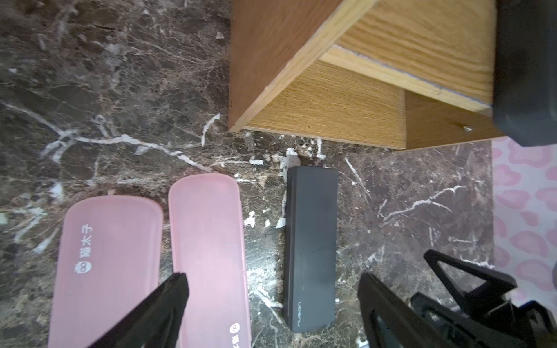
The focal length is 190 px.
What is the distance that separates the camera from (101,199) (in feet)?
0.57

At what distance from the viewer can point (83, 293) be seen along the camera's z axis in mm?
164

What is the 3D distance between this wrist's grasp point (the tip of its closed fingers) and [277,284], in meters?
0.19

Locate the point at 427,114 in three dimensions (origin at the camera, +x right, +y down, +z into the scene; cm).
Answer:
(25.1, -8.8, 31.4)

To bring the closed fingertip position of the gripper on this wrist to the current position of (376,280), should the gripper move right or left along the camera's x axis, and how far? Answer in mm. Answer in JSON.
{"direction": "right", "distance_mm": 47}

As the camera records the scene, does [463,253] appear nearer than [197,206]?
No

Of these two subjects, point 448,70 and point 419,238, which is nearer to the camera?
point 448,70

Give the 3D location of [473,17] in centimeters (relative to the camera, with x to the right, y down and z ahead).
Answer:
(14.6, -10.6, 14.1)

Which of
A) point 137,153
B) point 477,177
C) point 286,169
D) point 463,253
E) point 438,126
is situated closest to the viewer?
point 137,153

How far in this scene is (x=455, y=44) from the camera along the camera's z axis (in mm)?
130

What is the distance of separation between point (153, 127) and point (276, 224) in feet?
0.59

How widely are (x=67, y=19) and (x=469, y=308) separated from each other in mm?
511

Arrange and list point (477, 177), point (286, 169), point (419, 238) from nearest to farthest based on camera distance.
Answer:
point (286, 169), point (419, 238), point (477, 177)

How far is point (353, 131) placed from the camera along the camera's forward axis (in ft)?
0.96

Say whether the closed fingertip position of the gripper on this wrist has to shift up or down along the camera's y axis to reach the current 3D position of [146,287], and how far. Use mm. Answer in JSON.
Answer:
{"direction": "down", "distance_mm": 50}

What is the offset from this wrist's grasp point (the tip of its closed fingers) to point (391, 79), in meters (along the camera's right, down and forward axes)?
(0.069, -0.102, 0.017)

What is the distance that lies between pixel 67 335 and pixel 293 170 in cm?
25.6

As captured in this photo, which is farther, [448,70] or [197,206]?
[197,206]

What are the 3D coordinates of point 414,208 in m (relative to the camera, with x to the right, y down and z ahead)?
(0.279, 0.065, 0.382)

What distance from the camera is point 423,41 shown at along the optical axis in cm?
11.5

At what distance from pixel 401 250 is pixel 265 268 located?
273mm

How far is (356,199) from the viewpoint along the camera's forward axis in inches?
12.63

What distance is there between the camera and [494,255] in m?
0.52

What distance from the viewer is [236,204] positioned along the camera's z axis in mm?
220

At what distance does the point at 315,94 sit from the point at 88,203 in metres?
0.27

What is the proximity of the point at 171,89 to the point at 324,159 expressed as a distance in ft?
0.71

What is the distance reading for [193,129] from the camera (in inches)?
8.78
